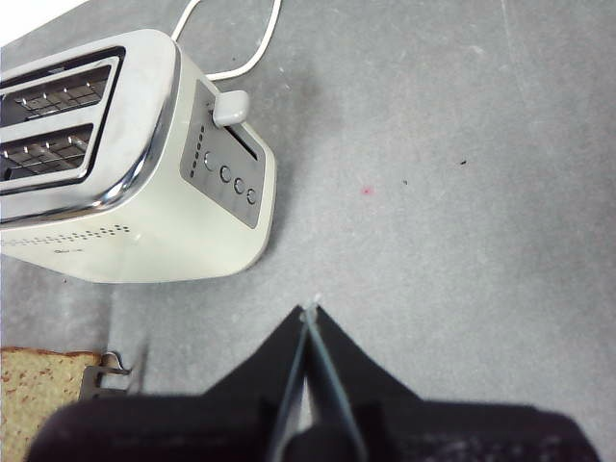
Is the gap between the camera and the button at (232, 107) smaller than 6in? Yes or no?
No

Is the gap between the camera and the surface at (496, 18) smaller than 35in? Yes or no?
Yes

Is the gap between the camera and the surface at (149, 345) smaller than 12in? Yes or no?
No

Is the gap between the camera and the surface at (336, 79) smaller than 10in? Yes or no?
No

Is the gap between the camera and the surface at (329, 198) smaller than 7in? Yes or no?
No

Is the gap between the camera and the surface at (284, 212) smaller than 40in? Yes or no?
Yes

